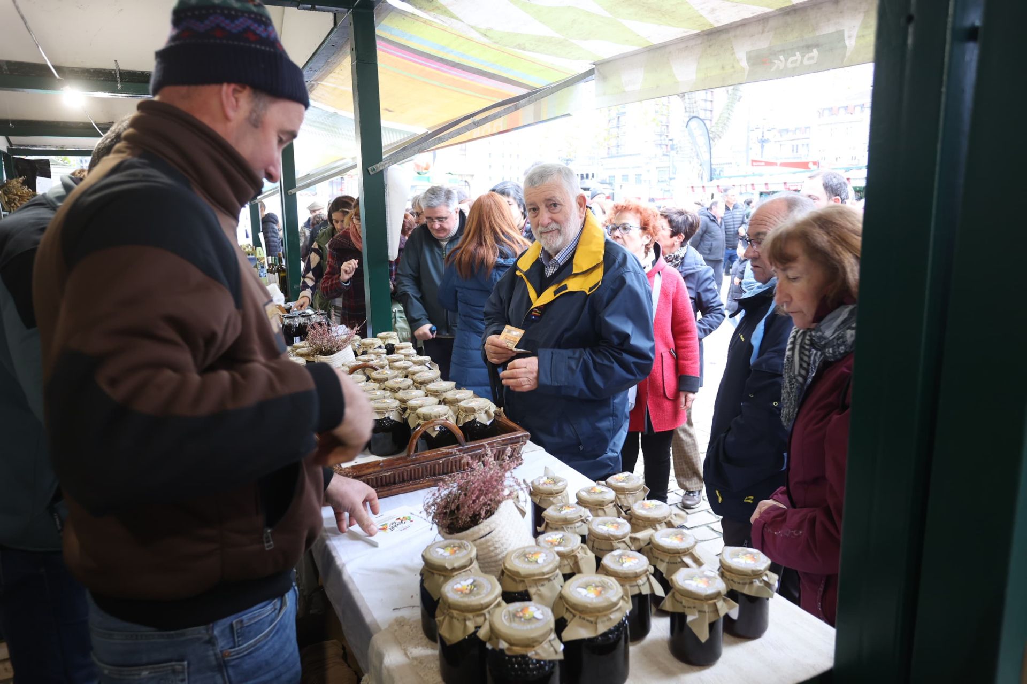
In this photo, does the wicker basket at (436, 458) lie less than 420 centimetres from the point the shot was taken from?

yes

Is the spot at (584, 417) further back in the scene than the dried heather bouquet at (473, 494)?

yes

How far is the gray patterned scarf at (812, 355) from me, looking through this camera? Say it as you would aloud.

one hundred forty-two centimetres

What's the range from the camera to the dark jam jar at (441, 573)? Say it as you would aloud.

one hundred fourteen centimetres

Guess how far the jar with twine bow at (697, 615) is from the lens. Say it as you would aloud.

one hundred nine centimetres

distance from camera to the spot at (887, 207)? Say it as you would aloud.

ninety-seven centimetres

